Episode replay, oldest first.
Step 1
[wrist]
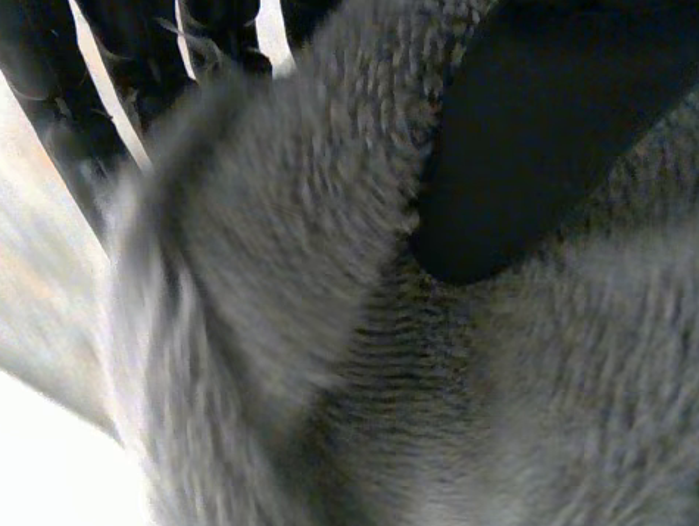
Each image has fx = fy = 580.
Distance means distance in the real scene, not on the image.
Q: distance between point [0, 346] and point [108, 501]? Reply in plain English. Straight line: 171 mm.
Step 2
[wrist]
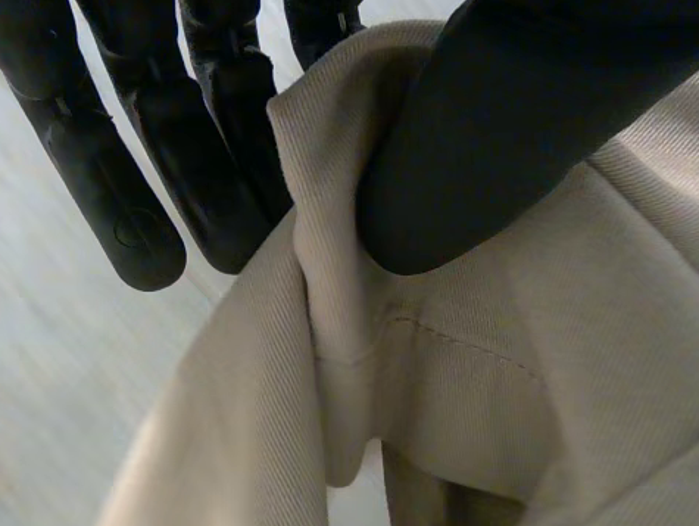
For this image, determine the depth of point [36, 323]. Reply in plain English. The depth is 501 mm.
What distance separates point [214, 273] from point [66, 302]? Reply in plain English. It comes to 140 mm.
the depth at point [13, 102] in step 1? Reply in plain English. The depth is 447 mm.
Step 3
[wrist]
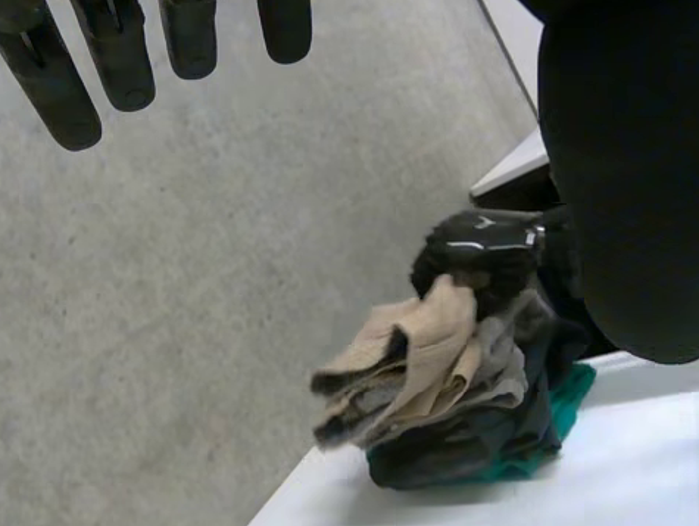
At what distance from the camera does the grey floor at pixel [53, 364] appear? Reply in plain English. I'd estimate 637 mm.
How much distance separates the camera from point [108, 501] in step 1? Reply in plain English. Estimated at 401 mm.
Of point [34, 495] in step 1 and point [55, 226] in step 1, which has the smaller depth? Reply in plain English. It's point [34, 495] in step 1.
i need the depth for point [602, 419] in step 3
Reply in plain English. Maybe 593 mm.
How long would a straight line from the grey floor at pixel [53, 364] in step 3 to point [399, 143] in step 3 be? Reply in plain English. Around 1084 mm, point to point.
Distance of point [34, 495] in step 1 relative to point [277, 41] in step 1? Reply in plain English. Best guess: 384 mm.
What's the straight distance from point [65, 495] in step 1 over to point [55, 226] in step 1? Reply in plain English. They're about 214 mm apart.
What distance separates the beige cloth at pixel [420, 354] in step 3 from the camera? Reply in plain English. I'd estimate 486 mm.
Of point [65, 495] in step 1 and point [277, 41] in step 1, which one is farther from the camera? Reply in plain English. That's point [277, 41] in step 1.
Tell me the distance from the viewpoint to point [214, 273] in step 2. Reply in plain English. Its depth is about 568 mm.
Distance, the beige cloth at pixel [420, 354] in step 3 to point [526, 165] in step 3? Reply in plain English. Just about 1346 mm.
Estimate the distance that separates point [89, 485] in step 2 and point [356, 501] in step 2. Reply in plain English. That's roughly 241 mm.
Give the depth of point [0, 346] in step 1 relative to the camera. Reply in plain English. It's about 466 mm away.
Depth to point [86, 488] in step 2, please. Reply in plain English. Point [86, 488] in step 2 sits about 471 mm away.
